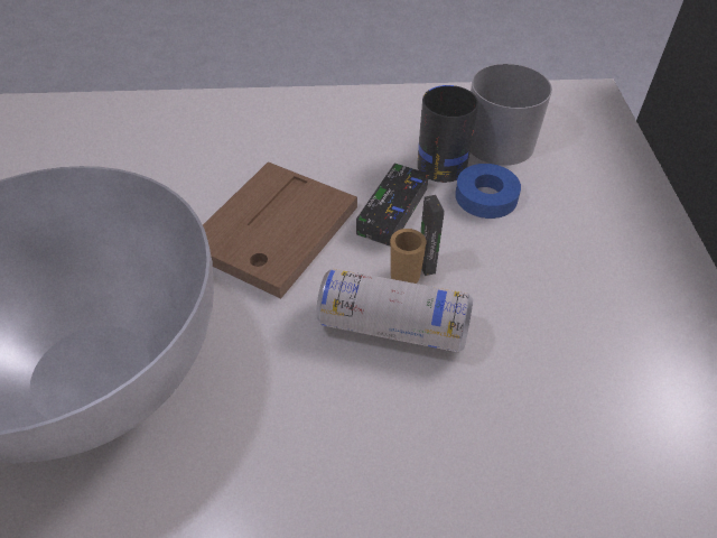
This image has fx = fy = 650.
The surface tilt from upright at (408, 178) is 90 degrees.
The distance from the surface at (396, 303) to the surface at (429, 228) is 0.084 m.
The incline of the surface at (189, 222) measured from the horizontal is 85 degrees.
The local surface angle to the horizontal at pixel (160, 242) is 64 degrees.
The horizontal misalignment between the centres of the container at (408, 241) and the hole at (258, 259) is 0.145 m.
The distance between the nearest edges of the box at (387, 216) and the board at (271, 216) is 0.017 m.
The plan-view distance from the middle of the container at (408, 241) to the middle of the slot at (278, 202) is 0.159 m.
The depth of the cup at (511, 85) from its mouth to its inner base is 0.074 m.
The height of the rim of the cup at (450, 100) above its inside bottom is 0.080 m.
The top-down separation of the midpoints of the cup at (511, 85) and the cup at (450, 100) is 0.085 m.
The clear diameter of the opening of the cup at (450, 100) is 0.056 m.
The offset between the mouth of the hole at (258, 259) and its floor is 0.012 m.
